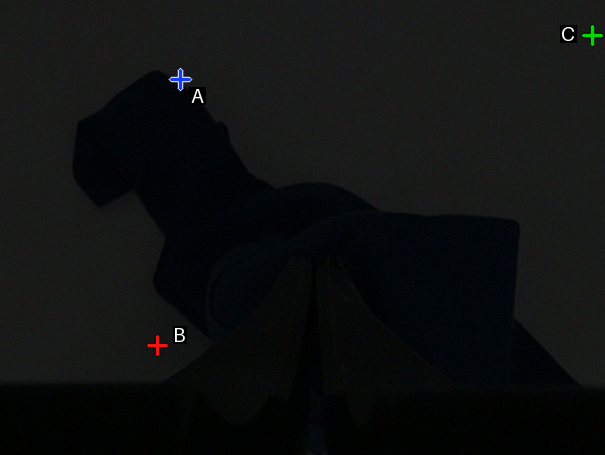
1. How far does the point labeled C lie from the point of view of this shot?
0.581 metres
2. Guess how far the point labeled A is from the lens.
0.535 metres
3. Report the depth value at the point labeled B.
0.462 metres
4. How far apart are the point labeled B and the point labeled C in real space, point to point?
0.468 metres
